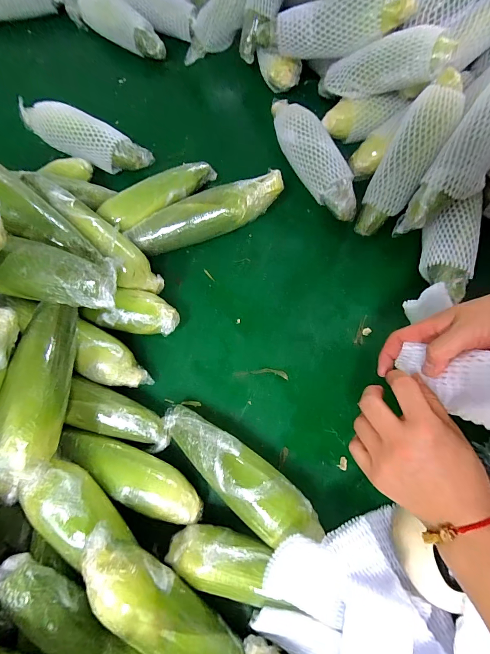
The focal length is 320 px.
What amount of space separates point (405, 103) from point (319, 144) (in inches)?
7.11

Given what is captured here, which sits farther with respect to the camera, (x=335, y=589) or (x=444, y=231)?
(x=444, y=231)

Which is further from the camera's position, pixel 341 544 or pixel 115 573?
pixel 341 544

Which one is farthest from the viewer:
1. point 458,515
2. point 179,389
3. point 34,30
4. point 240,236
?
point 34,30

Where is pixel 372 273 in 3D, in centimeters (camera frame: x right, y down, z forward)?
(20.6, -8.6, 51.8)

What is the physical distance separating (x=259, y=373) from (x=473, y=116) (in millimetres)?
456

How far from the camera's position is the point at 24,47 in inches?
30.84

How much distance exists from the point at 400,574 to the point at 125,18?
106.1cm

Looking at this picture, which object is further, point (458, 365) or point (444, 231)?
point (444, 231)

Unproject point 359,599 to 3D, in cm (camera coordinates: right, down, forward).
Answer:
(11.8, 27.9, 32.9)

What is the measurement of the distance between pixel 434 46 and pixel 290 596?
28.40 inches

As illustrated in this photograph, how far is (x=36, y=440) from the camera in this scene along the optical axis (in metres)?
0.321

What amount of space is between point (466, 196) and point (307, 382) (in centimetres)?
35.2

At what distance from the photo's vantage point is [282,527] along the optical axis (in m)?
0.352

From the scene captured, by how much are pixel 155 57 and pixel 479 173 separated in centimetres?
67.5

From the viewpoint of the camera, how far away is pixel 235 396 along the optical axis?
0.460m

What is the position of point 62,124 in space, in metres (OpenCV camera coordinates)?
(-0.322, -0.357, 0.566)

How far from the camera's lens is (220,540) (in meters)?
0.365

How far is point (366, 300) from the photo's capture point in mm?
502

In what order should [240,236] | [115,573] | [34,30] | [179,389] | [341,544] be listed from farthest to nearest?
[34,30] → [240,236] → [179,389] → [341,544] → [115,573]

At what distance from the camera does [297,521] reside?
13.97 inches

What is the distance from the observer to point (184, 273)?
1.727ft

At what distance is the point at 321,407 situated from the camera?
1.488ft
